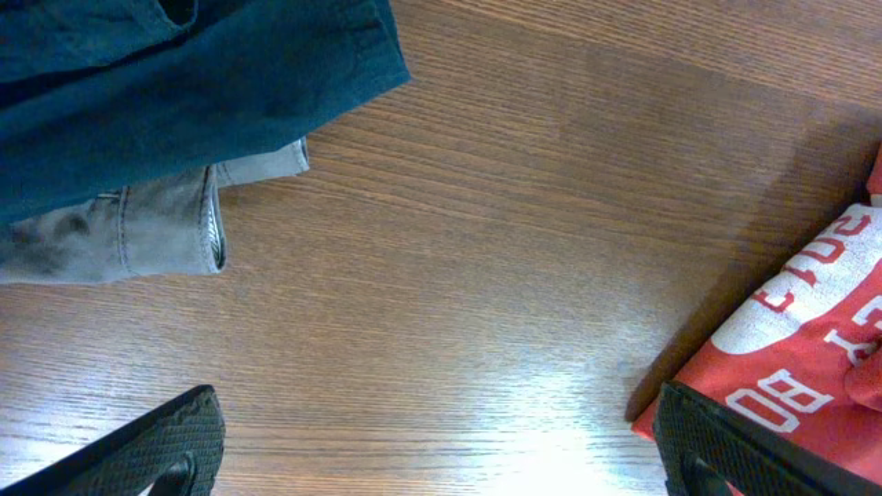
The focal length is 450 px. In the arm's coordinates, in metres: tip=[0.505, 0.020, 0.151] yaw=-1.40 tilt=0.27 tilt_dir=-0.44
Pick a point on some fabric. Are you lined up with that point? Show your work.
Fabric: at (786, 365)
Going straight down, the gripper lands at: (395, 242)
Error right in the image ≈ 0.239 m
Error up in the image ≈ -0.078 m
Image right, in the arm's axes = (cos(yaw), sin(yaw)) = (cos(-1.40), sin(-1.40)) = (0.170, -0.985)
Image up, in the arm's axes = (-sin(yaw), cos(yaw)) = (0.985, 0.170)
Move = error right × image right + error up × image up = 0.239 × (0.170, -0.985) + (-0.078) × (0.985, 0.170) = (-0.036, -0.249) m
Target = tip + move = (0.505, 0.020) + (-0.036, -0.249) = (0.469, -0.229) m
Length of the move = √((-0.036)² + (-0.249)²) = 0.252 m
Lined up (within 0.02 m)? 0.252 ≥ 0.02, so no
